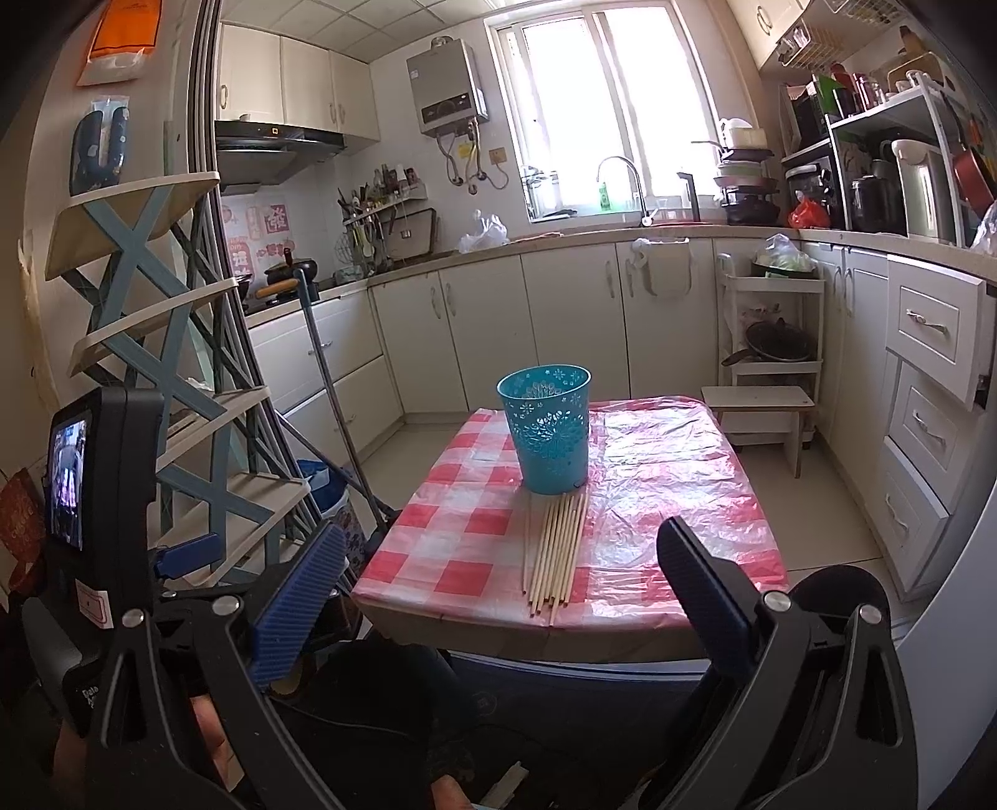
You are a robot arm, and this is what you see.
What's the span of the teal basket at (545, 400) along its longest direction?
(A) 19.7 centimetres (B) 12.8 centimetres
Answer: A
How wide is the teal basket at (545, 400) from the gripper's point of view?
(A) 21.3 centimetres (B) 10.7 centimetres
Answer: B
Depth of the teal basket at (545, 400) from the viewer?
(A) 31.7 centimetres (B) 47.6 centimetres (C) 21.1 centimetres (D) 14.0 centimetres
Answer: B
